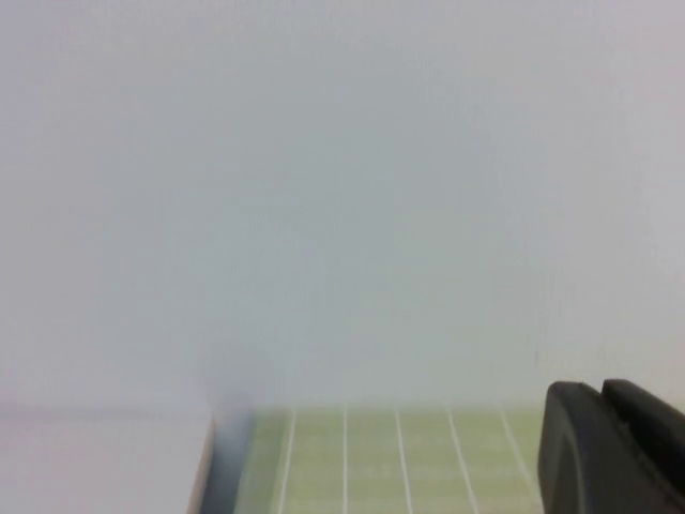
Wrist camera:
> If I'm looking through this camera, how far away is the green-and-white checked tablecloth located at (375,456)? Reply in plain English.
Relative to the camera, the green-and-white checked tablecloth located at (375,456) sits at a depth of 56.7 cm.
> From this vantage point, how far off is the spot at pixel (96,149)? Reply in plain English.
The distance from the camera to the spot at pixel (96,149) is 55.8 cm.
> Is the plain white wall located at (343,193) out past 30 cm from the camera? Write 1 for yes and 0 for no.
1
